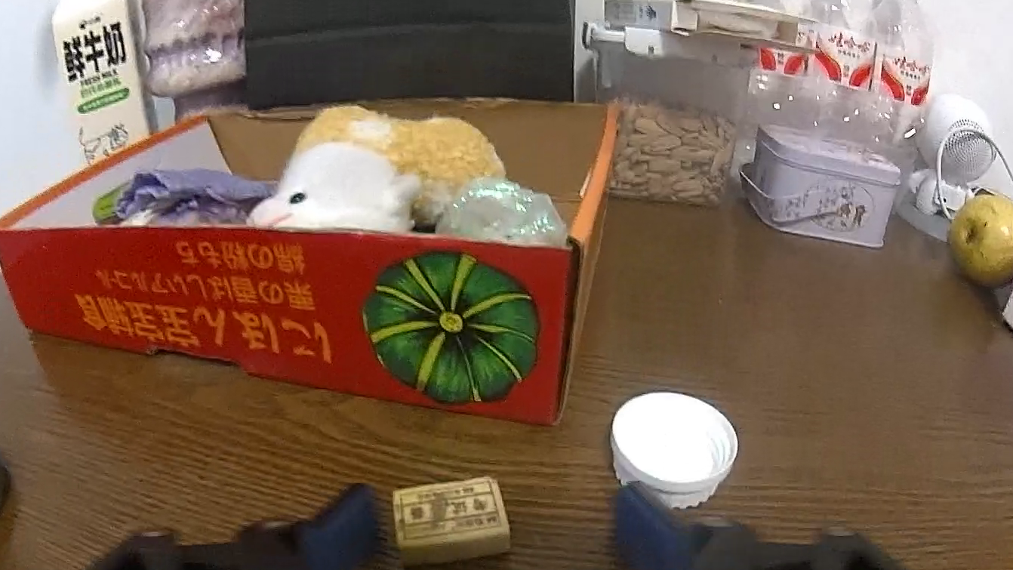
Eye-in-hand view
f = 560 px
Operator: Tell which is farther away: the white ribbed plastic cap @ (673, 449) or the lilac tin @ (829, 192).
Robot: The lilac tin
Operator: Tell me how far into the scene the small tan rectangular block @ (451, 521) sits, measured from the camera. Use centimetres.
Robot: Approximately 14.9 cm
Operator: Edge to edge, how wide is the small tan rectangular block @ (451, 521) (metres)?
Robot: Approximately 0.032 m
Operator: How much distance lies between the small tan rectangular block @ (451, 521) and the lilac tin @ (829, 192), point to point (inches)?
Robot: Approximately 13.2 in
